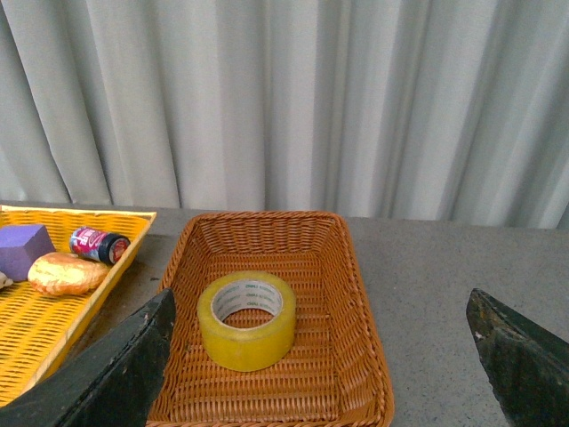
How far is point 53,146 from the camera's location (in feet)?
2.102

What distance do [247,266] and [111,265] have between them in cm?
20.2

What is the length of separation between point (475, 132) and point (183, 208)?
0.580m

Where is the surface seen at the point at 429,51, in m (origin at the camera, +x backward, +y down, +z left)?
(-0.578, -0.274, -0.238)

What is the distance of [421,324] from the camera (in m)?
0.460

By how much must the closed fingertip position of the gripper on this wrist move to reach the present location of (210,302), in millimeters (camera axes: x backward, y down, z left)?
(-298, 73, 92)

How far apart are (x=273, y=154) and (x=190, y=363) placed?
0.410 m

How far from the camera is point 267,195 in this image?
0.727 metres

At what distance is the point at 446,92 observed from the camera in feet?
1.915

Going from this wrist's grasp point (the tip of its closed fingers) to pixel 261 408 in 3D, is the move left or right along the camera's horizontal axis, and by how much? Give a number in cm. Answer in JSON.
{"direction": "left", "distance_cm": 3.1}

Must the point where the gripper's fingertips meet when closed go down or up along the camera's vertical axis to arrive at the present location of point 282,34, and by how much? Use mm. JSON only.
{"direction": "up", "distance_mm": 316}

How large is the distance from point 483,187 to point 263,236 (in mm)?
442

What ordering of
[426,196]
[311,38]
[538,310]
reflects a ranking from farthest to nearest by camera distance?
[426,196] → [311,38] → [538,310]

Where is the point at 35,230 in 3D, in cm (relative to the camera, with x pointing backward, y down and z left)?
(-51.7, 1.9, 36.9)

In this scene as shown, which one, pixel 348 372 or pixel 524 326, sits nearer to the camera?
pixel 524 326

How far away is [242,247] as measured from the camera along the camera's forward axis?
570mm

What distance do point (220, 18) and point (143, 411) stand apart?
56.3 cm

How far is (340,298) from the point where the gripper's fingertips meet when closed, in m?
0.358

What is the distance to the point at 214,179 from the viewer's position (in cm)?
69.0

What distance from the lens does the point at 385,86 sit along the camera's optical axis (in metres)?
0.580

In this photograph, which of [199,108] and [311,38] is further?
[199,108]

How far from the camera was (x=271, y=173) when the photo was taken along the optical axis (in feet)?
2.293

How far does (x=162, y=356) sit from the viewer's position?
9.0 centimetres

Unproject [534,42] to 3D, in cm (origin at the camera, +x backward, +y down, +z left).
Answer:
(-54.2, -27.1, -38.6)

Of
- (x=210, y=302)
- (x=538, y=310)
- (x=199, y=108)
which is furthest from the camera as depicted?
(x=199, y=108)

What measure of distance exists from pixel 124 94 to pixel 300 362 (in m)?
0.502

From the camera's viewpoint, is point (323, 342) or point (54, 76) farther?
point (54, 76)
